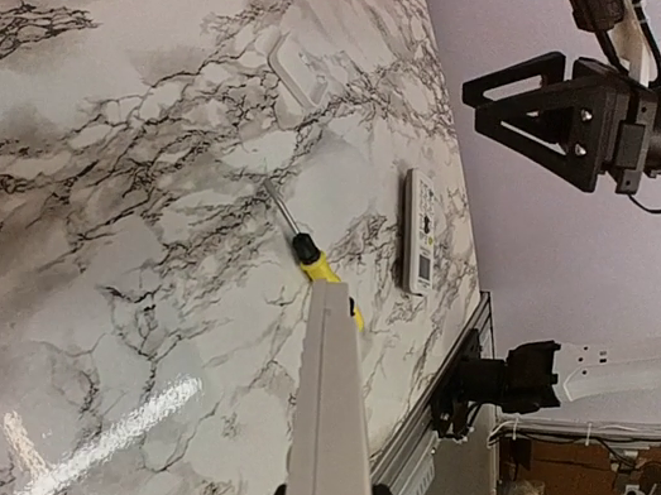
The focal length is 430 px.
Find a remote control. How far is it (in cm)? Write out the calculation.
Pixel: (420, 208)
Edge pixels: (419, 171), (419, 294)
Size in pixels = 294 - 171 = 123 px
Real size: about 12.9 cm
Depth = focal length * real size / size in pixels = 430 * 12.9 / 123 = 45.1 cm
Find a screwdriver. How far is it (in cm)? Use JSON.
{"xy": [311, 258], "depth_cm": 28.9}
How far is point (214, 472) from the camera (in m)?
0.229
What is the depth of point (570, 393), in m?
0.447
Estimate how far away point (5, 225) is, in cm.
14.0
